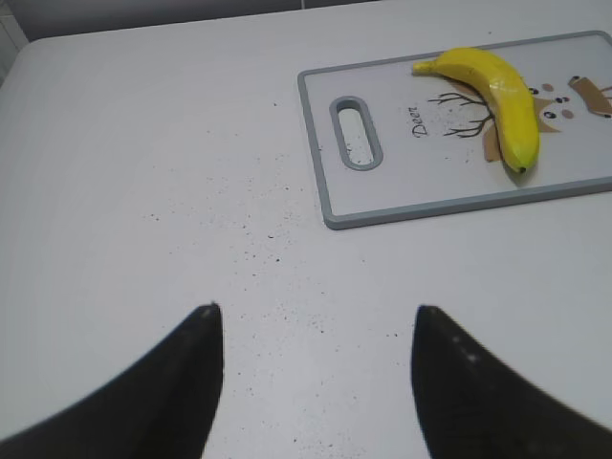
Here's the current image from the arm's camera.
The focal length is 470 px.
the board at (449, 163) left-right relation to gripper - right
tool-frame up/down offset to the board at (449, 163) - down 0.04 meters
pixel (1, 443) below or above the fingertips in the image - below
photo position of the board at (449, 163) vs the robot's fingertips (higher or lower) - higher
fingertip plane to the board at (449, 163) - 0.33 meters
